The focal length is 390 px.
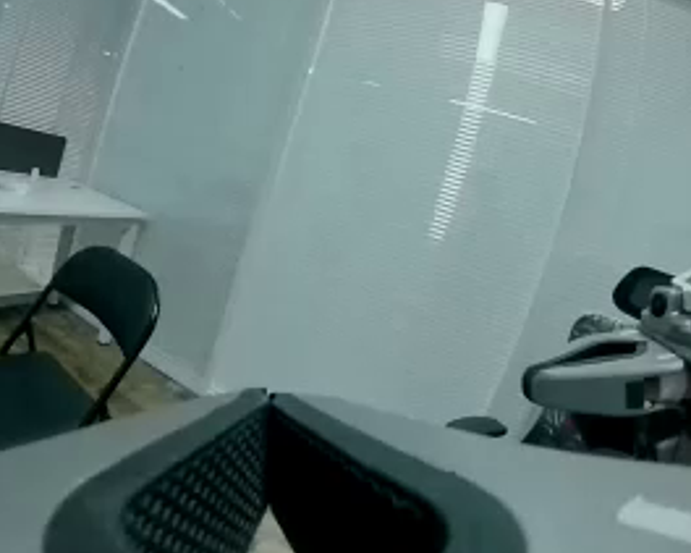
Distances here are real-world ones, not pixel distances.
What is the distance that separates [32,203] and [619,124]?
7.631 ft

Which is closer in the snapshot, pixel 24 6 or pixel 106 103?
pixel 24 6

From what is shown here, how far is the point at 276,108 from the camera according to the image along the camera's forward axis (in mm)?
1641

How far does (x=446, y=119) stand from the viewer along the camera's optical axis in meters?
1.51

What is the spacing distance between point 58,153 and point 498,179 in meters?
2.12

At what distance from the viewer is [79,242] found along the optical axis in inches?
78.50

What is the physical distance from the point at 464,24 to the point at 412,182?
70.7cm

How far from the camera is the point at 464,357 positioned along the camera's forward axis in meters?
1.60

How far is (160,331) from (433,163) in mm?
1537

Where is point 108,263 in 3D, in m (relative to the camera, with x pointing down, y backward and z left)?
(-0.020, -0.985, 0.663)

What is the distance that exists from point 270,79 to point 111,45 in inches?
41.12

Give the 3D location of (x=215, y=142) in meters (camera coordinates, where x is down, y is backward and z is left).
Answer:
(-0.633, -1.723, 0.608)

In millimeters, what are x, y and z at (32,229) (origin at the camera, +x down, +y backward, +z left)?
(-207, -1736, 1712)

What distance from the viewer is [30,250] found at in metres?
1.77

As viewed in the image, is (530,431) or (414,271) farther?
(414,271)

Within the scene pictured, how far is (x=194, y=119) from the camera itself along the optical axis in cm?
173.5

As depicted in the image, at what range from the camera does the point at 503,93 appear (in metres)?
1.45

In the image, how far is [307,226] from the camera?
1671mm

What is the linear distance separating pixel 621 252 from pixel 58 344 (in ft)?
8.28

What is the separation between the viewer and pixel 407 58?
59.24 inches
